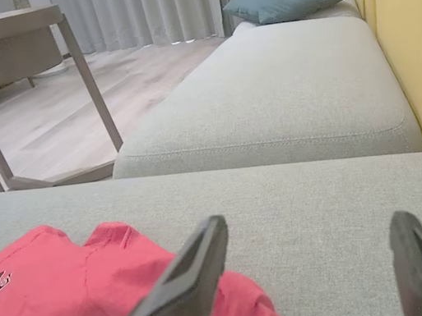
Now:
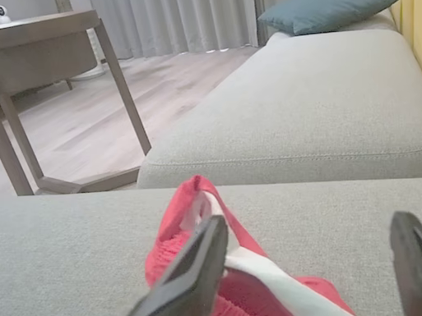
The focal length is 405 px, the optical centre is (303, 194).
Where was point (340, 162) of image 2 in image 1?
[310, 145]
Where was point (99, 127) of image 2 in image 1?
[66, 124]
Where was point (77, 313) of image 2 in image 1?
hidden
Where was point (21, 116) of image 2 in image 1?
out of view
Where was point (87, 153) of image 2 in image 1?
[56, 151]
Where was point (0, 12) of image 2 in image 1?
out of view
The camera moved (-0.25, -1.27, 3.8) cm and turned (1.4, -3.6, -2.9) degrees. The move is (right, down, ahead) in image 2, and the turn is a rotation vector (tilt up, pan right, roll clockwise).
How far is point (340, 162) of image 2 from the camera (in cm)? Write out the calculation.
In image 1: (310, 145)
Lens distortion: small
Corrected for the turn = (310, 145) rotated by (-1.4, 3.6, 2.9) degrees = (338, 156)
Shift in y = 156 - 162 = -6 px, too small to triangulate
Depth by eye ~ 63.6 cm
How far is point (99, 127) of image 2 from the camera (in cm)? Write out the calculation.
In image 1: (66, 124)
Lens distortion: small
Corrected for the turn = (66, 124) rotated by (-1.4, 3.6, 2.9) degrees = (103, 125)
Shift in x = 103 - 99 = 4 px, too small to triangulate
Depth by eye ~ 209.3 cm
